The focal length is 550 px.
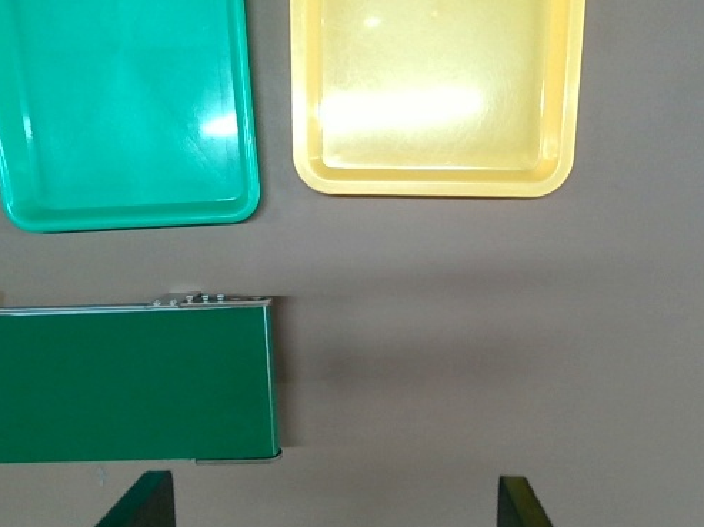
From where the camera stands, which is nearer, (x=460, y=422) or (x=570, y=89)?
(x=570, y=89)

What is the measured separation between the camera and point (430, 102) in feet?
1.762

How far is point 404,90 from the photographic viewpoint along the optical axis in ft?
1.761

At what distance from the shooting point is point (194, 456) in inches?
20.89

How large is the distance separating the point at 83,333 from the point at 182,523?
0.256 metres

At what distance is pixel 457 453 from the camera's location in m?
0.587

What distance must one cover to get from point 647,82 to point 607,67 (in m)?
0.041

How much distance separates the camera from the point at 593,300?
1.821ft

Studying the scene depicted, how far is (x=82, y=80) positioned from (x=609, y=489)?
2.272ft

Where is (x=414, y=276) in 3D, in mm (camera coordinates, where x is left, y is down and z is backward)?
(-64, 13, -562)

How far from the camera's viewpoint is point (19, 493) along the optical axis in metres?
0.622

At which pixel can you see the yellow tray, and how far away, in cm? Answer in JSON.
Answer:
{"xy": [439, 72], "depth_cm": 53.2}

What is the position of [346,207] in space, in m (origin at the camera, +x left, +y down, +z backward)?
(0.005, -0.055, -0.555)

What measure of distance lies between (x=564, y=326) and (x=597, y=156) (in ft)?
0.569

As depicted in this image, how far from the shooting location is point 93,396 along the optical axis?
52.5 cm

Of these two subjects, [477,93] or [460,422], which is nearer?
[477,93]

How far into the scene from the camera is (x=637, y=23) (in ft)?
1.691
